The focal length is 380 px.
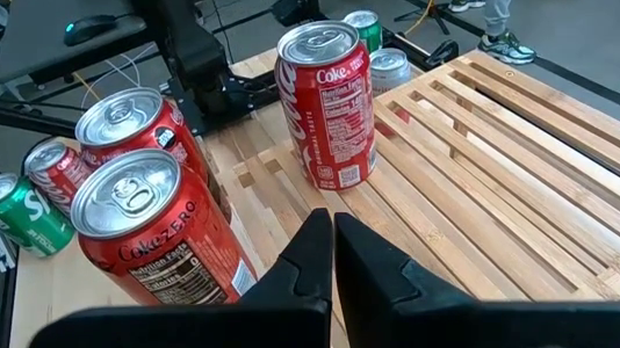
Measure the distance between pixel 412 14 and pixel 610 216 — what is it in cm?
252.4

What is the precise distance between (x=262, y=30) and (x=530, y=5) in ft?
5.792

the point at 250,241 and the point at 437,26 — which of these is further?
the point at 437,26

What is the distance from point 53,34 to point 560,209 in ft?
3.673

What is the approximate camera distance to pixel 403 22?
2424 millimetres

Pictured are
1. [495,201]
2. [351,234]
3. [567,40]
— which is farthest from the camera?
[567,40]

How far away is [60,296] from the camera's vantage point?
484 millimetres

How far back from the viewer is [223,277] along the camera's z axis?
21.5 cm

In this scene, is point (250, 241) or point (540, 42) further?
point (540, 42)

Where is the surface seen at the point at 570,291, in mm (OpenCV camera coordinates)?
(163, 74, 238)

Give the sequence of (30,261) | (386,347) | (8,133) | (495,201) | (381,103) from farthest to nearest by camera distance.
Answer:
(8,133)
(30,261)
(381,103)
(495,201)
(386,347)

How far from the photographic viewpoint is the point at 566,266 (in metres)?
0.248

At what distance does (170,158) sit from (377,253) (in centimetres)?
14.1

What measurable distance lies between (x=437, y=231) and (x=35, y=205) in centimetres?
50.7

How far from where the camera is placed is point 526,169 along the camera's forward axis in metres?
0.305

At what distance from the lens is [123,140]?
0.204 metres

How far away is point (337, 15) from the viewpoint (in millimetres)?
2642

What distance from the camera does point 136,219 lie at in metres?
0.165

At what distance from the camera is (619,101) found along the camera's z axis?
1686 millimetres

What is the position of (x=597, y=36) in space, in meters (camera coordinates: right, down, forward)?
(1.570, -0.753, 2.029)

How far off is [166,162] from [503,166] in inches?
10.29

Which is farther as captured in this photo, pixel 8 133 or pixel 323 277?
pixel 8 133

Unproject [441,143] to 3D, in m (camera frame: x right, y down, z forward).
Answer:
(0.120, -0.028, 0.343)
